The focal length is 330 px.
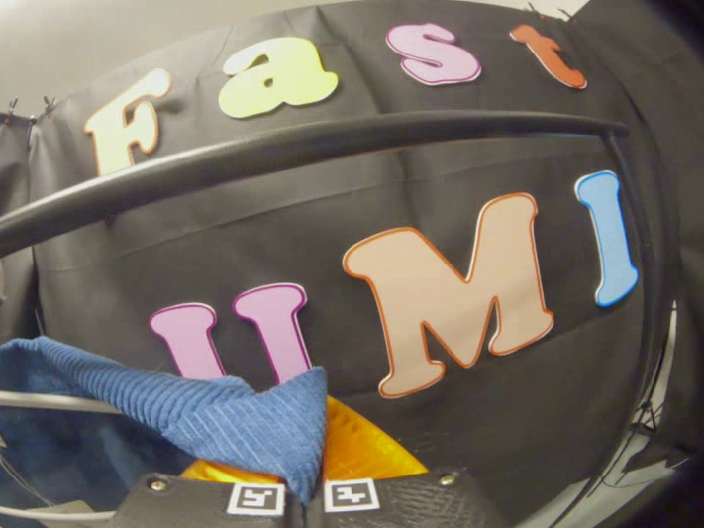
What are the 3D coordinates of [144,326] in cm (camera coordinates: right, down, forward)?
(-38.5, 13.6, 48.8)

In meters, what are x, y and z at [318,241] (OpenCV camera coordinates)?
(-0.053, -0.041, 0.495)

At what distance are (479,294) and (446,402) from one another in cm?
22.7

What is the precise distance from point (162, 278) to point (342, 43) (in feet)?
2.237

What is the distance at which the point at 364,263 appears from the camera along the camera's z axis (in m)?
0.482

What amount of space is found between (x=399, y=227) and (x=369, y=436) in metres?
0.424

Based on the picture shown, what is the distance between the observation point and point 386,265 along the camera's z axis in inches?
18.99

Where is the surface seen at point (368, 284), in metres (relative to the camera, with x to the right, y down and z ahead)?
(0.027, 0.037, 0.493)

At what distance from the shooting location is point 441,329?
498 mm

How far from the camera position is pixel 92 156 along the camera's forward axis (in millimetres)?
491

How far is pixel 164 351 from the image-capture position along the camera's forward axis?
492 millimetres

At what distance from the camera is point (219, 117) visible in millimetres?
520

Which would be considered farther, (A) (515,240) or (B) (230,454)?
(A) (515,240)

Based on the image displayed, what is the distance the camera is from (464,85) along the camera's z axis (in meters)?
0.534

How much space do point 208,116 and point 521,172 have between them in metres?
0.617

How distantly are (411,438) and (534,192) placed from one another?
556mm

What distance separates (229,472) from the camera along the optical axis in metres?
0.074

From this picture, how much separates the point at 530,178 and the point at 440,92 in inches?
10.14

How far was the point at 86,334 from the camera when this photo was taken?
1.543 ft

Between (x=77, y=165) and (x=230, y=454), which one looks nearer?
(x=230, y=454)
